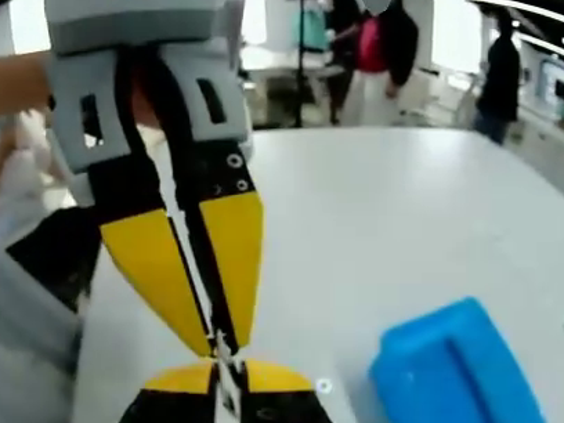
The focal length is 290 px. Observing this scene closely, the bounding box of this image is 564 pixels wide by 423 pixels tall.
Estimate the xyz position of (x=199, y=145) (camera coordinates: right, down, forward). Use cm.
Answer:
(-2.8, -2.3, 9.9)

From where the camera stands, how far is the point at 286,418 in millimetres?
65

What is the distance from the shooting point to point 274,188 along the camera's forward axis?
48.5 centimetres

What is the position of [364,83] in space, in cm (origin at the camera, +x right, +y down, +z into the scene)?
(71.9, -104.4, 221.4)

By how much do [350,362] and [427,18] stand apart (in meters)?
4.184

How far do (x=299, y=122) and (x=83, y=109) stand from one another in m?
1.994

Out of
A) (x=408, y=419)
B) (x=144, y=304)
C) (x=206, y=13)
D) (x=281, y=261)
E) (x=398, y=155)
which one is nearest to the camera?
(x=206, y=13)

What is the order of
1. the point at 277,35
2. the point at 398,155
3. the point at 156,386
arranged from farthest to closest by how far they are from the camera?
the point at 277,35
the point at 398,155
the point at 156,386

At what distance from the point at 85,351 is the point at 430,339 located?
0.345 meters

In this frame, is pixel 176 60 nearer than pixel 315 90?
Yes

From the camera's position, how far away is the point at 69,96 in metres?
0.082

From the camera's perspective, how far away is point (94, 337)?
22.9 centimetres

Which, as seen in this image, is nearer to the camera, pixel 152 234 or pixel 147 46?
pixel 152 234

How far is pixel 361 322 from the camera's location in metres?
0.279

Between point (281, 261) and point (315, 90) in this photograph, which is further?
point (315, 90)

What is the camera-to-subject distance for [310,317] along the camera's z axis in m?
0.283

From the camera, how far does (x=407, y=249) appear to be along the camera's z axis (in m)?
0.377

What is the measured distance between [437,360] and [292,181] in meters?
0.362

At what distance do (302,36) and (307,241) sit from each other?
160.7 cm

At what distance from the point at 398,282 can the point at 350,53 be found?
7.174ft

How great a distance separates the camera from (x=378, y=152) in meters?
0.640

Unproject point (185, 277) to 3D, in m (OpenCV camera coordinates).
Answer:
(-0.028, 0.019, 0.081)

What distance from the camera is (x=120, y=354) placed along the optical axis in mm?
222
